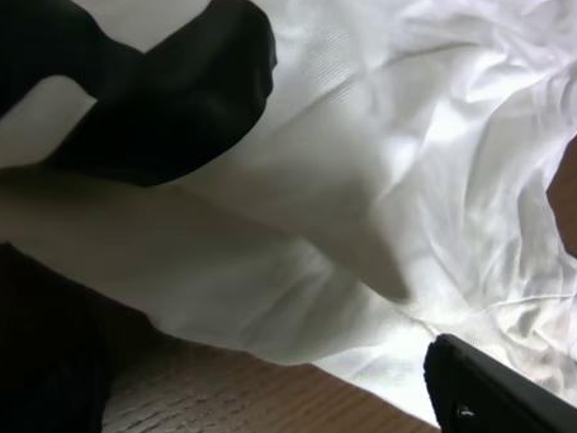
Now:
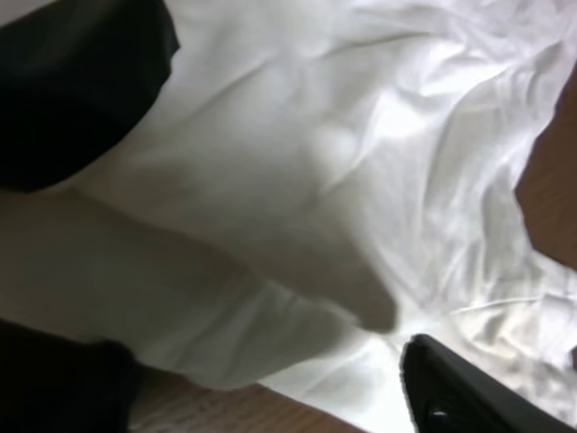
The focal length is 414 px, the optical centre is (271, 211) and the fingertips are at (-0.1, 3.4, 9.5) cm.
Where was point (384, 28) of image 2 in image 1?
[434, 38]
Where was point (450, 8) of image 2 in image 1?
[492, 17]
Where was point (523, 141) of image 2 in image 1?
[557, 145]
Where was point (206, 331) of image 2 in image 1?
[266, 314]
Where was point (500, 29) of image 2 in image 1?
[540, 38]
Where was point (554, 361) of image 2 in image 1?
out of view
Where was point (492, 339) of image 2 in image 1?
[525, 332]
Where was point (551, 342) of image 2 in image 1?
out of view
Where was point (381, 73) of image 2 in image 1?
[437, 83]
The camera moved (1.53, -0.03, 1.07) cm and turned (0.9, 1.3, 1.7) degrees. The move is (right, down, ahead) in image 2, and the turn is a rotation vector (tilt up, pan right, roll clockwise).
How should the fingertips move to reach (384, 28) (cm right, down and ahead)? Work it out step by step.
Match in image 1: (434, 38)
Lens distortion: small
With the camera's turn undone = (434, 38) rotated by (-0.9, -1.3, -1.7) degrees = (417, 42)
Parallax in x = 417 - 384 = 33 px
Pixels from centre = 417 - 271 = 146 px
Depth = (focal length × move right - pixels from centre × move ahead) / parallax = (414 × 1.53 - 146 × 1.07) / 33 = (633.42 - 156.22) / 33 = 477.2 / 33 = 14.5 cm
Right of the camera = (x - centre x) × depth / focal length = (384 - 271) × 14.5 / 414 = 4.0 cm
Down from the camera = (y - centre y) × depth / focal length = (28 - 211) × 14.5 / 414 = -6.4 cm
From the fingertips = (right, down, depth) - fingertips = (4.0, -6.4, 14.5) - (-0.1, 3.4, 9.5) = (4.1, -9.8, 5.0) cm
Would closing now pinch that exact spot? no
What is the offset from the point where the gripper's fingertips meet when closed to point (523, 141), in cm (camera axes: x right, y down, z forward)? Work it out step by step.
Match in image 1: (557, 145)
Lens distortion: small, but the shift is too small to rely on once the turn is undone
Depth by eye ≈ 18.4 cm
Right of the camera = (x - centre x) × depth / focal length = (523 - 271) × 18.4 / 414 = 11.2 cm
Down from the camera = (y - centre y) × depth / focal length = (141 - 211) × 18.4 / 414 = -3.1 cm
From the fingertips = (right, down, depth) - fingertips = (11.2, -3.1, 18.4) - (-0.1, 3.4, 9.5) = (11.3, -6.5, 8.9) cm
Would closing now pinch that exact spot? no
